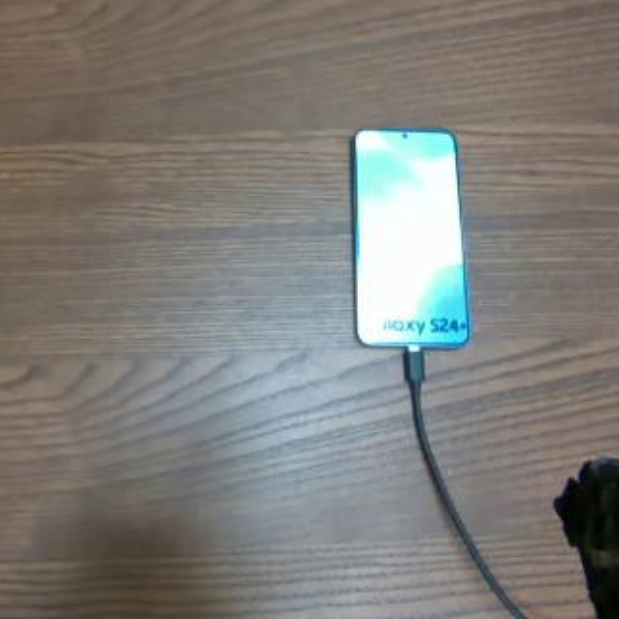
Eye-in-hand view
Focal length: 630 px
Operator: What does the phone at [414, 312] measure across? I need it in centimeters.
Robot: 7.5cm
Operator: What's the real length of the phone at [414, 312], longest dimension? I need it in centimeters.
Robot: 15.6cm
